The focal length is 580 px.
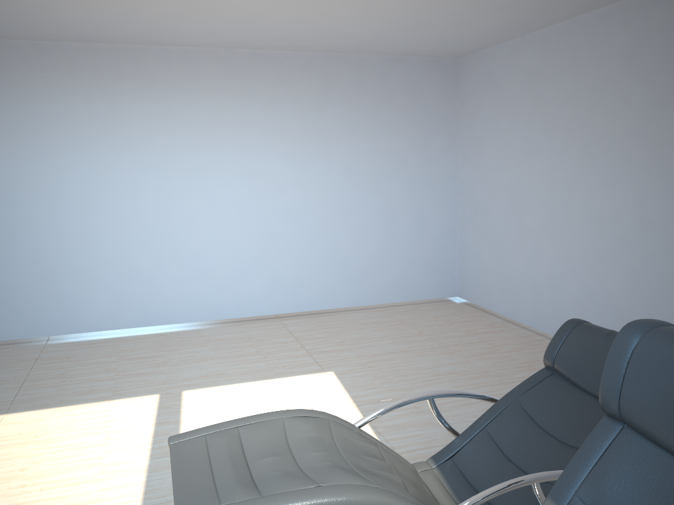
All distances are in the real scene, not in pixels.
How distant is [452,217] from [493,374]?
2822mm

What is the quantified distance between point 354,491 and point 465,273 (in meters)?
5.56

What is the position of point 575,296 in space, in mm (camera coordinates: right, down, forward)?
(2160, 396, 5285)

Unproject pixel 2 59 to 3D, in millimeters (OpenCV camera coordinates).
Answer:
(-3149, -1817, 5492)

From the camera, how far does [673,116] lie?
4195 mm

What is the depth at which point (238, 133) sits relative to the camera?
20.5 ft

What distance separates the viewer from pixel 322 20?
197 inches

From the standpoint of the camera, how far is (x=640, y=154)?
4.49 metres

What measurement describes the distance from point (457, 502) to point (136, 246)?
4.63 m

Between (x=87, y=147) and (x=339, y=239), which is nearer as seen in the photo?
(x=87, y=147)

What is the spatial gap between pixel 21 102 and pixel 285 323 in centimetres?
341

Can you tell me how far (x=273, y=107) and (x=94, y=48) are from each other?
1.84 m

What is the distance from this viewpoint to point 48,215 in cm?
579

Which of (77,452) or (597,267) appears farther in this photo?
(597,267)

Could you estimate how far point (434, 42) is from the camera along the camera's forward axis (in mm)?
5987

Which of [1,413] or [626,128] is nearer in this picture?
[1,413]

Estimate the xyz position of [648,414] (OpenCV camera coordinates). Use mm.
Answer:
(815, 424, 1527)

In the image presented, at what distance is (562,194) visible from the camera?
5366mm

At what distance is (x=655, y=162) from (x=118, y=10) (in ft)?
14.0

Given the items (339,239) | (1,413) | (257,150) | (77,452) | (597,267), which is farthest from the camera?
(339,239)

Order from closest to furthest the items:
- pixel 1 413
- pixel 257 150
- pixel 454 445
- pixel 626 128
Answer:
pixel 454 445 < pixel 1 413 < pixel 626 128 < pixel 257 150

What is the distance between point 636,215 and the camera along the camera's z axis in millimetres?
4562

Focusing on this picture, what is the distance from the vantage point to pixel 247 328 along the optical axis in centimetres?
624
